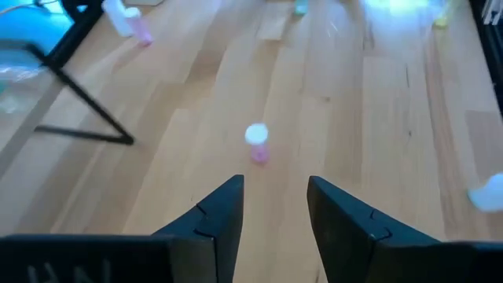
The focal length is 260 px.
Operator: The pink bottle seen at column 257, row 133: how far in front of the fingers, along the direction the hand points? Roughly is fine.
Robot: approximately 187 millimeters
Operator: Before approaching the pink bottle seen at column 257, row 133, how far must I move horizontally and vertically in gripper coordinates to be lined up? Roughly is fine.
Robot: 7 millimeters left; 34 millimeters down
